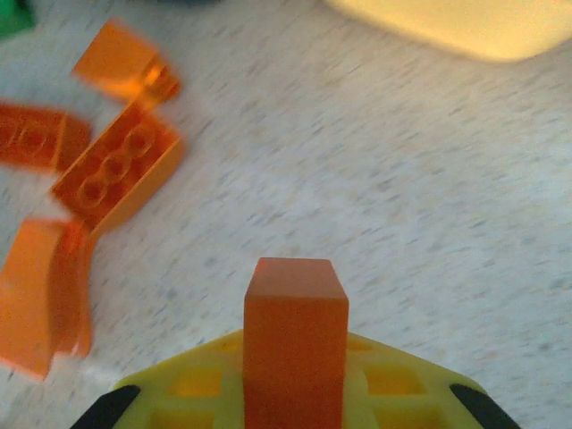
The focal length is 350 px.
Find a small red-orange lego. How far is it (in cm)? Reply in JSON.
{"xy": [45, 276], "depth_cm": 15.5}
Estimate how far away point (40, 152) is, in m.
0.168
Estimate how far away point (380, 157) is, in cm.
18.1
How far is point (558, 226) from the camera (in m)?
0.174
